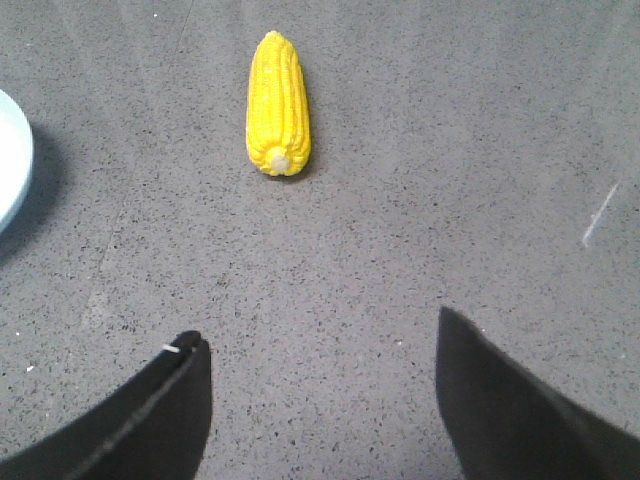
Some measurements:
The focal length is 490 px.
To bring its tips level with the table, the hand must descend 0.170 m.
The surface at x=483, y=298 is 0.000 m above the table.
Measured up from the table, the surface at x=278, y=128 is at 0.045 m.
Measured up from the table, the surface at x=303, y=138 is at 0.034 m.
